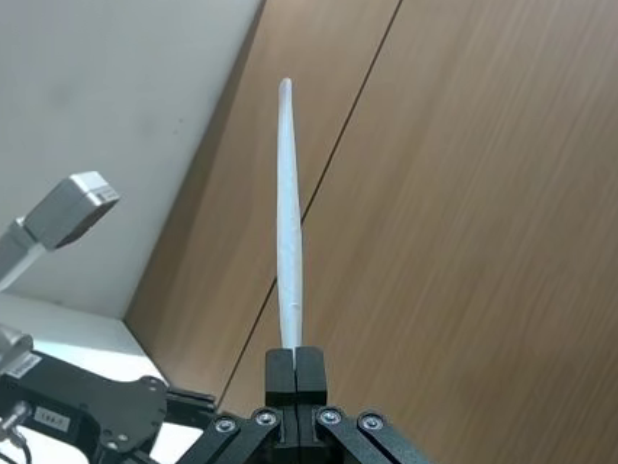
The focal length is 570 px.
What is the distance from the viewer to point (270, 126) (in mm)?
844

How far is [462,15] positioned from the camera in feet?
2.090

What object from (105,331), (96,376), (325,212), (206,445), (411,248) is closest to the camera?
(206,445)

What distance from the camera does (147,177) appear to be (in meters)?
0.946

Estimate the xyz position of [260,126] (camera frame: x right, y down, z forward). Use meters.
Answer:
(-0.075, -0.160, 0.863)

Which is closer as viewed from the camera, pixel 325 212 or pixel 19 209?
pixel 325 212

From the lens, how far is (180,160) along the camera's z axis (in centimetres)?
96.8

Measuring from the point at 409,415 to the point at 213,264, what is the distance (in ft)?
1.348

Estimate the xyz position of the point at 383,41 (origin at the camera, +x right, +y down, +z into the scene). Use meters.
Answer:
(0.092, -0.238, 0.718)

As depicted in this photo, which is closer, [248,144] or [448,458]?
[448,458]

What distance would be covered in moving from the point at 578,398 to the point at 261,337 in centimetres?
39.1

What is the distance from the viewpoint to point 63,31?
80.3 centimetres

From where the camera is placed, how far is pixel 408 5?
2.304ft

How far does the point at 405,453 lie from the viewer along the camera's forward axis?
0.122 metres

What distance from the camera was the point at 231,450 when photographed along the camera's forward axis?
0.122 m

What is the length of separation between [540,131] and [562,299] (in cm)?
15.6

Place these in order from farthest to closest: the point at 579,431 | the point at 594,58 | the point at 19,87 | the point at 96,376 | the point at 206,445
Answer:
the point at 19,87
the point at 594,58
the point at 579,431
the point at 96,376
the point at 206,445

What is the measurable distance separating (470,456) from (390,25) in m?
0.497

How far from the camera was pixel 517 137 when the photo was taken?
21.74 inches

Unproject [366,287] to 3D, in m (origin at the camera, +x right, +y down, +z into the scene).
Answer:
(0.062, 0.062, 0.640)

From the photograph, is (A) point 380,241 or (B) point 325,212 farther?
(B) point 325,212

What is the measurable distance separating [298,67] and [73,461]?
592 millimetres

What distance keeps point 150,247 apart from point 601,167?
28.59 inches
